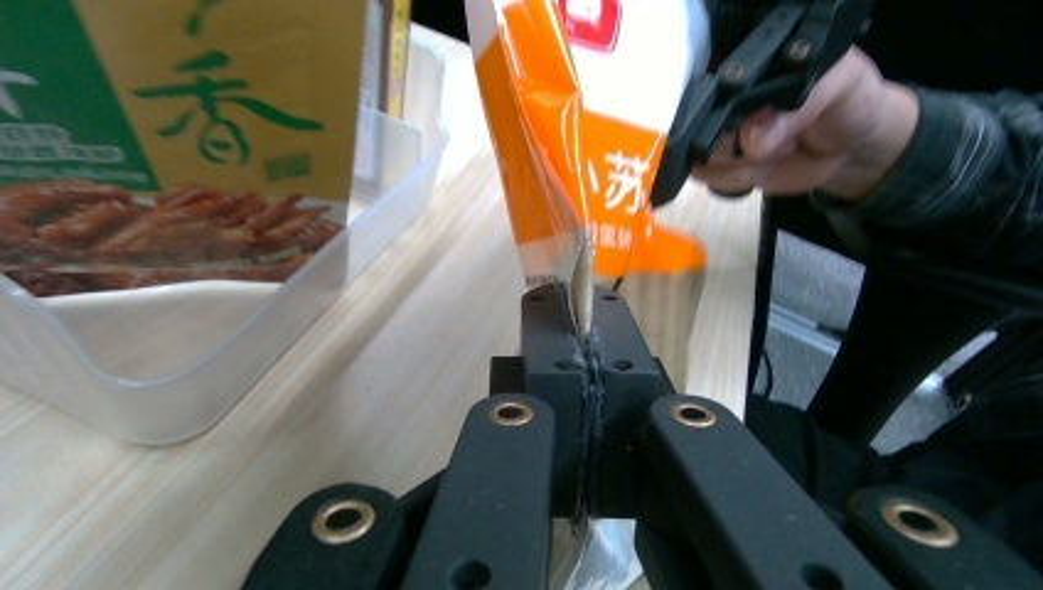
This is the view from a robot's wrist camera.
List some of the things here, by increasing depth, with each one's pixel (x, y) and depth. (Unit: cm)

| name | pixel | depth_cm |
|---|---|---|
| green and yellow food package | [143, 141] | 14.8 |
| clear plastic bin | [158, 365] | 21.8 |

